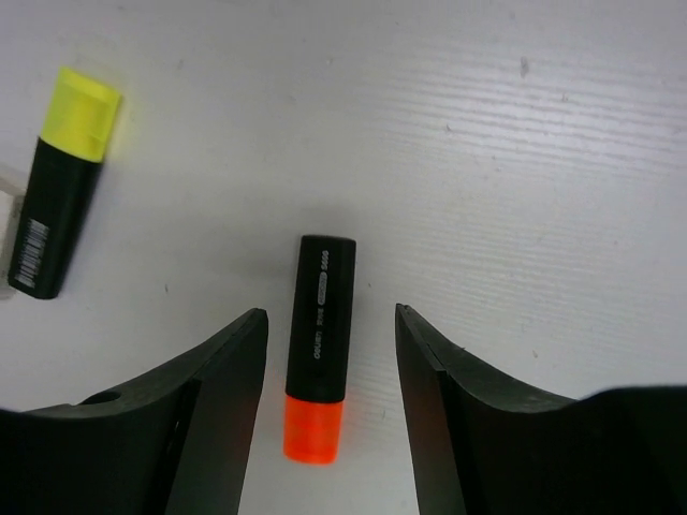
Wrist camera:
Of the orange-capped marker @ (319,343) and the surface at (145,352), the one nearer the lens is the orange-capped marker @ (319,343).
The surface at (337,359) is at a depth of 7.2 inches.
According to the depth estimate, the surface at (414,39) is 6.7 inches from the camera.
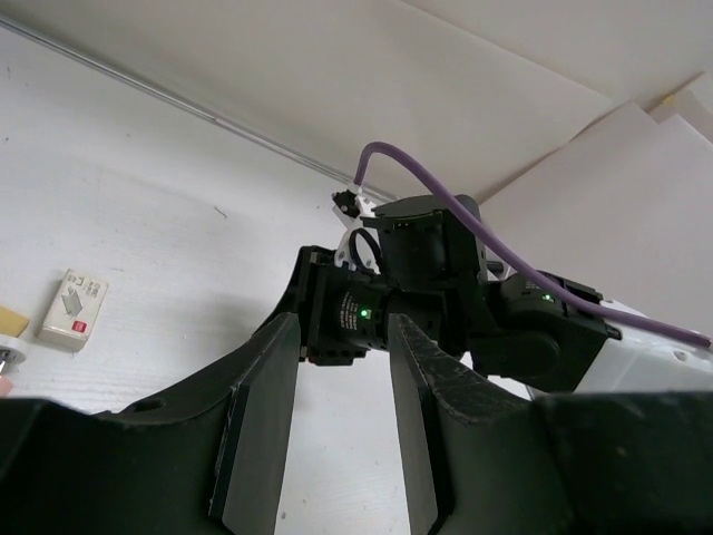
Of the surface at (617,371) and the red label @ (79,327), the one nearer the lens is the surface at (617,371).
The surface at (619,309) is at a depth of 11.4 inches.
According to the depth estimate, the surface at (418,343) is 4.4 inches from the camera.
